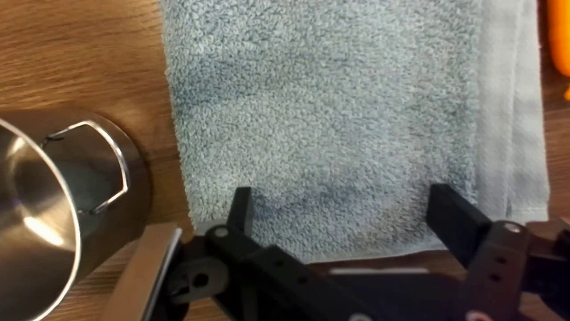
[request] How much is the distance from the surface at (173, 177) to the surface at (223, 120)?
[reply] Around 5.0 cm
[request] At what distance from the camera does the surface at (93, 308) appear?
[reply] Around 21.3 cm
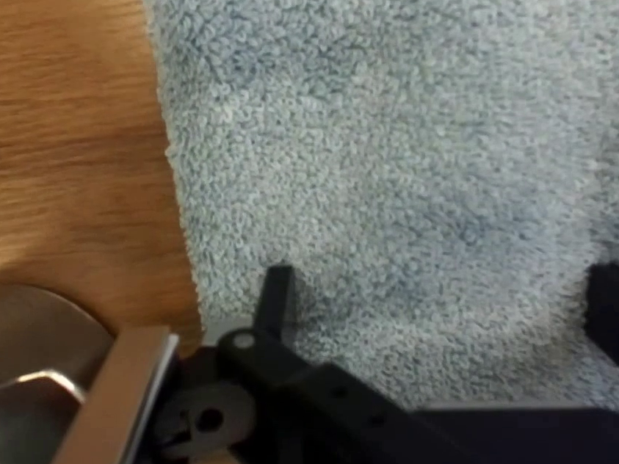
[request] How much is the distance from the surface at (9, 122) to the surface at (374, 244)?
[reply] Around 12.3 cm
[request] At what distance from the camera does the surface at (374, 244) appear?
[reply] Around 16.2 cm
